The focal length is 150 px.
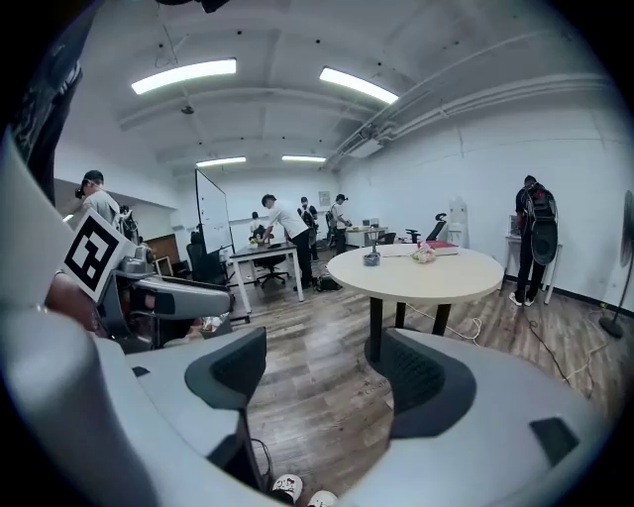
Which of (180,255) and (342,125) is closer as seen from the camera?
(342,125)

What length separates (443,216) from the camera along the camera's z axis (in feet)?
7.460

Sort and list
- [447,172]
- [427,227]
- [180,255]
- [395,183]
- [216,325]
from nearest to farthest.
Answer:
[216,325] → [447,172] → [427,227] → [395,183] → [180,255]

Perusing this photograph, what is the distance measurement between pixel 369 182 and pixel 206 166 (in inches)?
199.84

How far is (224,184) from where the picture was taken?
13.317 ft

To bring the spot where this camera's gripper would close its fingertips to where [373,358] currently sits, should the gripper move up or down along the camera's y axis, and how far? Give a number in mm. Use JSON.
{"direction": "down", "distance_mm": 701}

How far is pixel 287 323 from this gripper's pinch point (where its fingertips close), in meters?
1.691

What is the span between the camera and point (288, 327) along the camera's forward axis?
5.015 ft

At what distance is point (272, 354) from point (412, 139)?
465.4 centimetres

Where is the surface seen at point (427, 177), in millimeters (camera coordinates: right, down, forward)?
(2307, -1699, 2604)

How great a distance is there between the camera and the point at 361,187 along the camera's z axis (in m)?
4.667

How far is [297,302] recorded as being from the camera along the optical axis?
81.04 inches

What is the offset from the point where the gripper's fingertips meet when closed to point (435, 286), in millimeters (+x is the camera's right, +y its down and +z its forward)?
(425, 57, 355)

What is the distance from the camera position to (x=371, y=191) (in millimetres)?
4256

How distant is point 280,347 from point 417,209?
145.03 inches

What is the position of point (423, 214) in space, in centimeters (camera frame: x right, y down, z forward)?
(230.4, -94.2, 289.8)

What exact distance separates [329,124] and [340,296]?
407.3 centimetres

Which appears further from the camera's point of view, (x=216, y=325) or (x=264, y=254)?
(x=264, y=254)

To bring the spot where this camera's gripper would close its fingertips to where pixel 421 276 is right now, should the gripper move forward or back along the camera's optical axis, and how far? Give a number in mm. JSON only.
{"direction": "forward", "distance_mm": 456}

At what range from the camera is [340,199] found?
346.0 cm

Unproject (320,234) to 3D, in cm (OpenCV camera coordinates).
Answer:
(1.0, -85.3, 567.5)

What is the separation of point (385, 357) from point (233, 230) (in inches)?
207.29

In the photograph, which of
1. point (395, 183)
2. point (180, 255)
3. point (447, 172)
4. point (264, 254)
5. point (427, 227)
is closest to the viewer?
point (264, 254)

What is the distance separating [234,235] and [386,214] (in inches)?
185.09

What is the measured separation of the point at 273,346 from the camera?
1253mm

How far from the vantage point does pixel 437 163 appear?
2315mm

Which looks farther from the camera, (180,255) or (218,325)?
(180,255)
